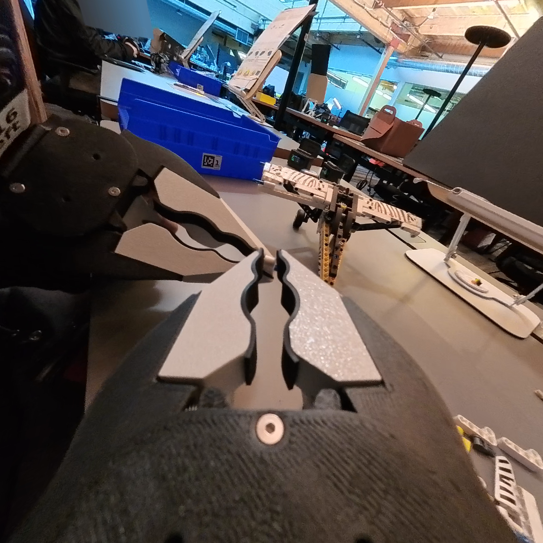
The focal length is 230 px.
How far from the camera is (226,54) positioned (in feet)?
15.78

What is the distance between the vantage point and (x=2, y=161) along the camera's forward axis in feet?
0.38

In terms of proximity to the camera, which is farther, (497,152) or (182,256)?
(497,152)

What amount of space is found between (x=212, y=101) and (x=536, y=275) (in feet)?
7.46

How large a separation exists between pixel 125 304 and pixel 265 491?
199 millimetres

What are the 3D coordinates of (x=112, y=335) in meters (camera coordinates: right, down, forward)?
(-0.120, 0.049, 0.173)

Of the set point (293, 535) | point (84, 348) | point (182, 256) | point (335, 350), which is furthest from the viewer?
point (84, 348)

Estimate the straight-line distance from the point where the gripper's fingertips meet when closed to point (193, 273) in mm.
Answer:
53

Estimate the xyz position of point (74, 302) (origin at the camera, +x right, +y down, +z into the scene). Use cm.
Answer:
(-21.3, 3.3, 24.6)

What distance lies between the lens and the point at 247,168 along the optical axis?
0.52 metres

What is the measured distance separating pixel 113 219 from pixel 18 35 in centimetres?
7.6

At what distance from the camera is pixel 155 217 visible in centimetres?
17.3

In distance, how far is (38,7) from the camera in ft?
4.38

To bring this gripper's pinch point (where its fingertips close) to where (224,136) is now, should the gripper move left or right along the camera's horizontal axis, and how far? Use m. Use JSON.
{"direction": "left", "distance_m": 0.092}

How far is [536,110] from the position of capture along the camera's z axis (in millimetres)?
351

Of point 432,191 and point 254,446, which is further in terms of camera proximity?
point 432,191

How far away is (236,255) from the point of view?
11.78 inches

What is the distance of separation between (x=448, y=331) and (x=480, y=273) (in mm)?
345

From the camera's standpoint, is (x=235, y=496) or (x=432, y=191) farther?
(x=432, y=191)

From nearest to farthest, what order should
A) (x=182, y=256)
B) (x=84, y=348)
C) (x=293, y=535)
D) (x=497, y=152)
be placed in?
(x=293, y=535) < (x=182, y=256) < (x=84, y=348) < (x=497, y=152)

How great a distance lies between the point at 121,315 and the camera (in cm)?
18.7

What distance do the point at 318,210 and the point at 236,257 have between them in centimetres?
16.1

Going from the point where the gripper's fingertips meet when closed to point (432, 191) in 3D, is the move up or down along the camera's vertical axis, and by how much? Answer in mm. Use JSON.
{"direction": "up", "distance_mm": 136}

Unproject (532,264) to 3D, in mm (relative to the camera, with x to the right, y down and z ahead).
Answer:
(1788, -51, 1558)

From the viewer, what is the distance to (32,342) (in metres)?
0.21

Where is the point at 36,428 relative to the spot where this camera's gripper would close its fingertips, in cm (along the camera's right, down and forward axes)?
(-17.8, 13.3, 2.0)

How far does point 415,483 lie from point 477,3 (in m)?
6.97
